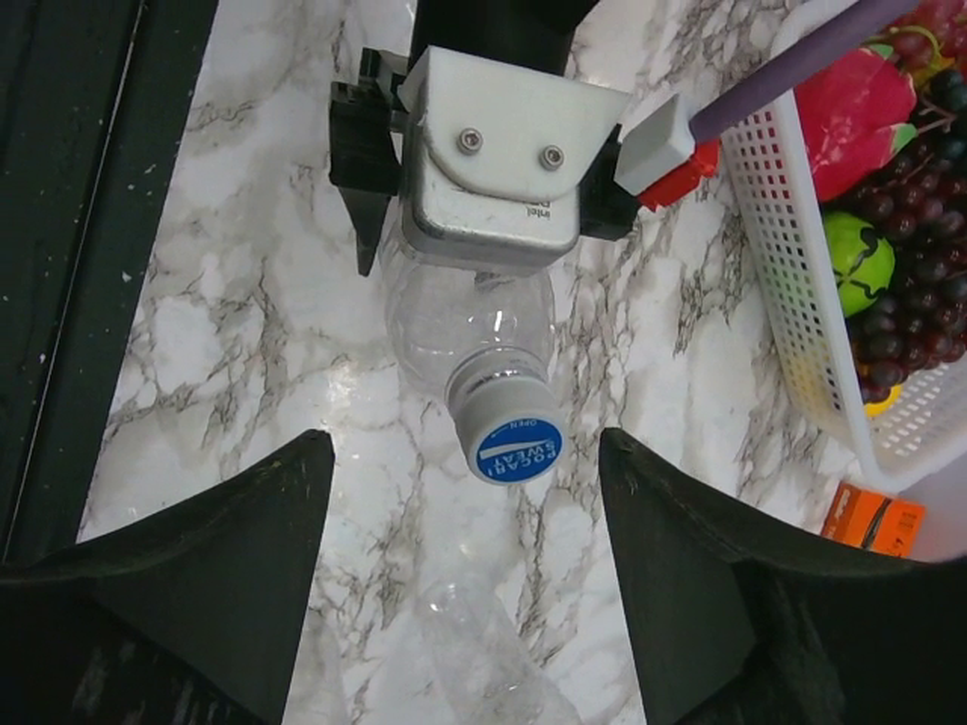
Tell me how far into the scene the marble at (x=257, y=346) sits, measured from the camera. 374 millimeters
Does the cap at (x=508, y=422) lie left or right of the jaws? right
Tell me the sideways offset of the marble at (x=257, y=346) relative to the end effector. left 138 millimeters
